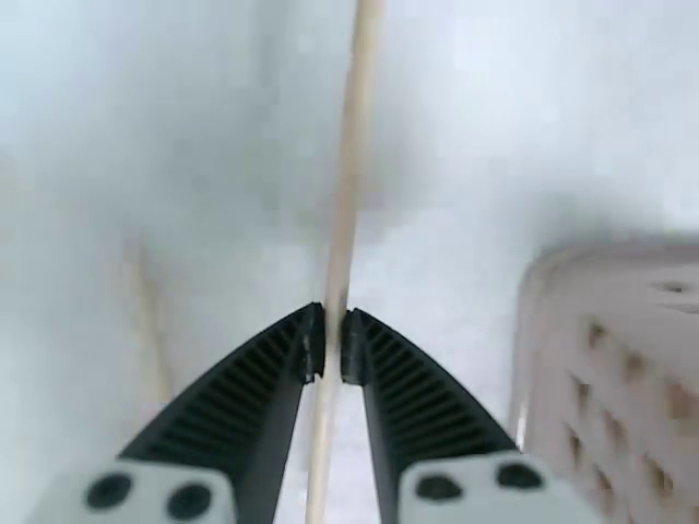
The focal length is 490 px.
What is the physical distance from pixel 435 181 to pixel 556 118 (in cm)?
3.9

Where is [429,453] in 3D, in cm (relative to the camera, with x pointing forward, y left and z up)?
(8.6, -1.2, -3.3)

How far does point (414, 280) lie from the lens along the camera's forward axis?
15.6 cm

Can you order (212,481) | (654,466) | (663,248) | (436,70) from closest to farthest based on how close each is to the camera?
1. (212,481)
2. (654,466)
3. (436,70)
4. (663,248)

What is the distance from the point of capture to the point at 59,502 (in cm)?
7.0

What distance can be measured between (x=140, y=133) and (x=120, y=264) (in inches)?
1.55

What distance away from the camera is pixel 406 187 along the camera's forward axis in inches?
5.80

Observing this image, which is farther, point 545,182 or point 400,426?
point 545,182

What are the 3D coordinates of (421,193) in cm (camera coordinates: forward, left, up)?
(14.8, -1.8, 2.1)

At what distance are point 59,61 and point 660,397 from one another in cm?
16.3

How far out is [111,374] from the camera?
0.158 meters

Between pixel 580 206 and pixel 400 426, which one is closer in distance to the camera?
pixel 400 426

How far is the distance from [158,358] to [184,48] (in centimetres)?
9.3

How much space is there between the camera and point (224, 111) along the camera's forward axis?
0.137 meters

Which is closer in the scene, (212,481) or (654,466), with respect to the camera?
(212,481)

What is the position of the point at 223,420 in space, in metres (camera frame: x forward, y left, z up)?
(0.092, 0.026, -0.030)

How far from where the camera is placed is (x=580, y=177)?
150 mm

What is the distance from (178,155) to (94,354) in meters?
0.069

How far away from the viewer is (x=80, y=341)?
0.154m

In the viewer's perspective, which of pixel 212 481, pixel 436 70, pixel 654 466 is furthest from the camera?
pixel 436 70

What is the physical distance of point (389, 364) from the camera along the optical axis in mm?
111

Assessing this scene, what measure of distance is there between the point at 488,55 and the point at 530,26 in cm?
1.3

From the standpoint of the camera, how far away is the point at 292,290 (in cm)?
15.5
